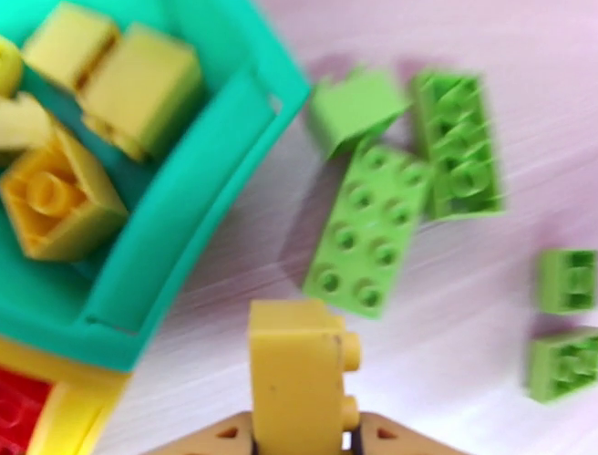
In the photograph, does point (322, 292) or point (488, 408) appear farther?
point (488, 408)

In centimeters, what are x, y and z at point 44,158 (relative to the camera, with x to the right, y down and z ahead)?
(-8.8, -2.5, 10.8)

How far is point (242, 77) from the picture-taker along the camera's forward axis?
0.114 meters

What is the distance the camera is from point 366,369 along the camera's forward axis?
0.513ft

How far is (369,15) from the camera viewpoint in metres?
0.168

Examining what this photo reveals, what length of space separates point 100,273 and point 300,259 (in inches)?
3.33

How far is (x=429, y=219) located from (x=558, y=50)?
0.156m

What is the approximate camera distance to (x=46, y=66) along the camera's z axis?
11.8cm

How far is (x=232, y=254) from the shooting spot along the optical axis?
15.4 cm

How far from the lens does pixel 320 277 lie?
0.136 m

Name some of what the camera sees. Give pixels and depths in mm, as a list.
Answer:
- yellow bin (74,412): 106 mm
- yellow brick (294,384): 72 mm
- green bin (165,229): 112 mm

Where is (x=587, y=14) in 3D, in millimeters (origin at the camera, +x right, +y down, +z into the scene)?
(222, -169, 189)

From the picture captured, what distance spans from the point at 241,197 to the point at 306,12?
0.096 metres

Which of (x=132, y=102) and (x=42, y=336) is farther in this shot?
(x=132, y=102)

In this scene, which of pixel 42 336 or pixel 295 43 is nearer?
pixel 42 336

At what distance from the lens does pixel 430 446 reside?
69mm

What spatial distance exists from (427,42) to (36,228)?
190 mm

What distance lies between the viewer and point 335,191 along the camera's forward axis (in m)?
0.160
